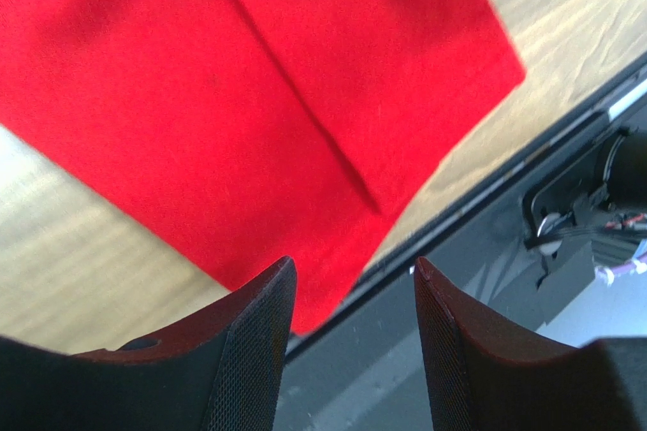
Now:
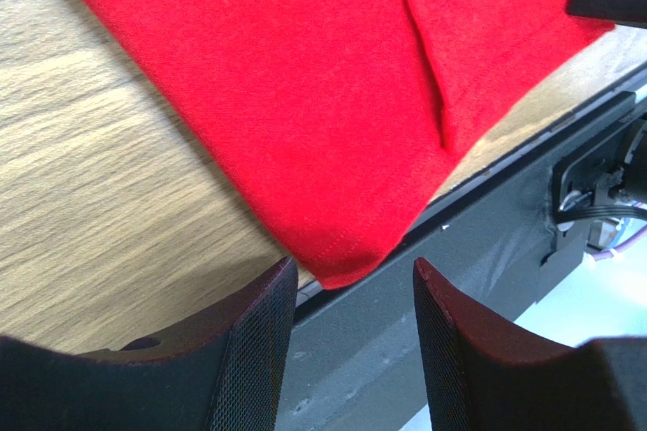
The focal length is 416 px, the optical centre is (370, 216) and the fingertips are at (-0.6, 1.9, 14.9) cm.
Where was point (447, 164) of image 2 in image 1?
[385, 222]
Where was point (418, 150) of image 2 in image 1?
[356, 216]
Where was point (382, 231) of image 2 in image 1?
[334, 288]
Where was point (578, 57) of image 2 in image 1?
[520, 97]
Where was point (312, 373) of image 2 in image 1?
[310, 405]
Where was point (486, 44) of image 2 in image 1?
[396, 124]
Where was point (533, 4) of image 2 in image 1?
[441, 79]
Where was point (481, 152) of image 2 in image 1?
[431, 202]
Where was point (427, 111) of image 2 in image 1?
[357, 184]
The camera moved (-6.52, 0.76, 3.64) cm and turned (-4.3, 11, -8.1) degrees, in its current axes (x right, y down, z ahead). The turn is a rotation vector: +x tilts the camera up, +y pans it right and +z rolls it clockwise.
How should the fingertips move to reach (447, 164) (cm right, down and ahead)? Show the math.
In image 1: (385, 222)
Lens distortion: small
Corrected for the turn = (385, 222) rotated by (4.3, -11, 8.1) degrees = (306, 187)
Disparity in x = 306 − 447 = -141 px
Pixels from centre = 306 − 370 = -64 px
Depth = (focal length × move right − pixels from centre × move ahead) ÷ disparity = (416 × (-6.52) − (-64) × 3.64) ÷ (-141) = (-2712.32 − (-232.96)) ÷ (-141) = -2479.36 ÷ (-141) = 17.6 cm
Right of the camera = (x − centre x) × depth ÷ focal length = (447 − 370) × 17.6 ÷ 416 = 3.3 cm
Down from the camera = (y − centre y) × depth ÷ focal length = (164 − 216) × 17.6 ÷ 416 = -2.2 cm
Offset = (right, down, depth) − fingertips = (3.3, -2.2, 17.6) − (-0.6, 1.9, 14.9) = (3.9, -4.1, 2.7) cm
Would the fingertips close on that exact spot? no
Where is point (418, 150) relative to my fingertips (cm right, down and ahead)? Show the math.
In image 1: (356, 216)
Lens distortion: small
Corrected for the turn = (356, 216) rotated by (4.3, -11, 8.1) degrees = (277, 177)
Disparity in x = 277 − 418 = -141 px
Pixels from centre = 277 − 370 = -93 px
Depth = (focal length × move right − pixels from centre × move ahead) ÷ disparity = (416 × (-6.52) − (-93) × 3.64) ÷ (-141) = (-2712.32 − (-338.52)) ÷ (-141) = -2373.8 ÷ (-141) = 16.8 cm
Right of the camera = (x − centre x) × depth ÷ focal length = (418 − 370) × 16.8 ÷ 416 = 1.9 cm
Down from the camera = (y − centre y) × depth ÷ focal length = (150 − 216) × 16.8 ÷ 416 = -2.7 cm
Offset = (right, down, depth) − fingertips = (1.9, -2.7, 16.8) − (-0.6, 1.9, 14.9) = (2.5, -4.6, 1.9) cm
Would the fingertips close on that exact spot? no
